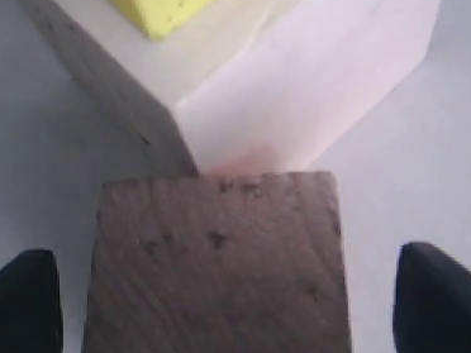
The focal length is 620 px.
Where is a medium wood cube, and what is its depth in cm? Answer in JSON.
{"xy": [218, 309], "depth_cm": 11.6}
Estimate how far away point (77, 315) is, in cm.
17.2
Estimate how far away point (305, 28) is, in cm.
12.0
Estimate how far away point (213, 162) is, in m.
0.133
